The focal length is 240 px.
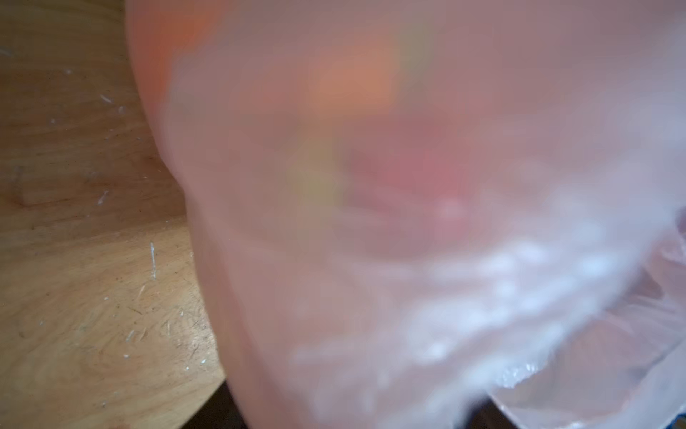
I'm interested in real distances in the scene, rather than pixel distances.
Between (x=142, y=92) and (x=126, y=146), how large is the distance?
0.031 metres

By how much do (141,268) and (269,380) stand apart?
4.98 inches

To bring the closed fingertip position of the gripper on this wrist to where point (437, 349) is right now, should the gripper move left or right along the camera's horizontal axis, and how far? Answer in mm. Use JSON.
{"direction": "right", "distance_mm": 62}

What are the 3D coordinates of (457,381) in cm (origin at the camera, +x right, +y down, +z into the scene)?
(6.5, 9.8, 14.4)

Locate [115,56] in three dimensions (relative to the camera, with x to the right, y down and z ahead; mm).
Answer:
(-134, -80, 137)

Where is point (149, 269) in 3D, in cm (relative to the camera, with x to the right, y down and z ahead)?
(-12.7, 3.8, 15.2)

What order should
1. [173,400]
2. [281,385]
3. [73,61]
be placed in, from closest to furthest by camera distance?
[281,385] → [73,61] → [173,400]

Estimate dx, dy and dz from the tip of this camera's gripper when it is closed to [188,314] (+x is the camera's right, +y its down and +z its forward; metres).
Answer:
(-0.109, 0.018, 0.070)

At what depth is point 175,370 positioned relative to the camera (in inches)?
6.43

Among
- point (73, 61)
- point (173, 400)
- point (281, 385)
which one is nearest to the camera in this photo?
point (281, 385)

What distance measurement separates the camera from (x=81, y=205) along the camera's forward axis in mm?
136

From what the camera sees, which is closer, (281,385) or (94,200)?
(281,385)

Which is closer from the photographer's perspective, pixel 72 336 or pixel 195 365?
pixel 72 336

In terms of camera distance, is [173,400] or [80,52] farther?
[173,400]

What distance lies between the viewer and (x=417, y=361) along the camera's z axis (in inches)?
5.47

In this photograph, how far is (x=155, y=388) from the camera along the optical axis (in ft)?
0.521

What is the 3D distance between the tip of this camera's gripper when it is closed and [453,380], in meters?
0.089

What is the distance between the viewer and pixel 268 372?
7.5cm

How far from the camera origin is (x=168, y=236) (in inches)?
6.13

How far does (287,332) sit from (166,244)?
9.5cm

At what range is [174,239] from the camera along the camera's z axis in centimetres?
15.7

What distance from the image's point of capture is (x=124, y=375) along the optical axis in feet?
0.495

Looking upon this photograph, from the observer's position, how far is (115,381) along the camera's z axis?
0.490ft

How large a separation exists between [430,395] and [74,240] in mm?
195

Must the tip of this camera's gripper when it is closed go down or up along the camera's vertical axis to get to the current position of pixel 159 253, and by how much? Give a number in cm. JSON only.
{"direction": "up", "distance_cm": 2.3}

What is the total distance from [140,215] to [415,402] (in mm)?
175

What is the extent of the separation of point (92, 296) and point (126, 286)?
16mm
